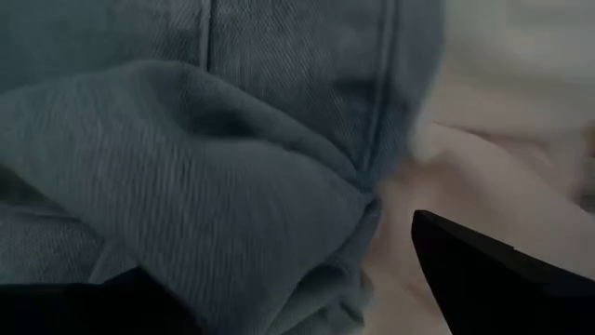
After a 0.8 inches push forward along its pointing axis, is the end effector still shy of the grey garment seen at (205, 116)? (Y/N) N
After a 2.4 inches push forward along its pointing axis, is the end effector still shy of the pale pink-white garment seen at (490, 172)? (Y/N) N
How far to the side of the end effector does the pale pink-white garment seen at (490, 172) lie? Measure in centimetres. From here, 8.2 centimetres to the right.
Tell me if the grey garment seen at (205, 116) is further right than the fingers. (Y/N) N
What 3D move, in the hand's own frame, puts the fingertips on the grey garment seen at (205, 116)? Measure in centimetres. Go 4.3 centimetres to the left, 3.5 centimetres up and 0.9 centimetres forward.
